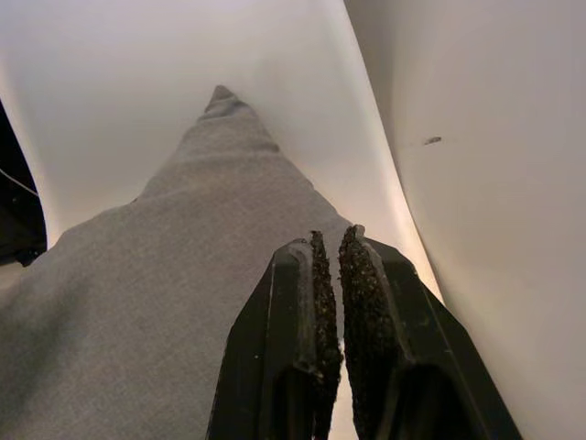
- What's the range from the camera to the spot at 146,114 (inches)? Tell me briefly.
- Approximately 14.8 in.
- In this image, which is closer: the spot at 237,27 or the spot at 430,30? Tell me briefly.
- That would be the spot at 430,30.
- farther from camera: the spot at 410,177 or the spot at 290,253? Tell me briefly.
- The spot at 410,177.
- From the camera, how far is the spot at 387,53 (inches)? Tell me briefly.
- I'd say 13.8 in.
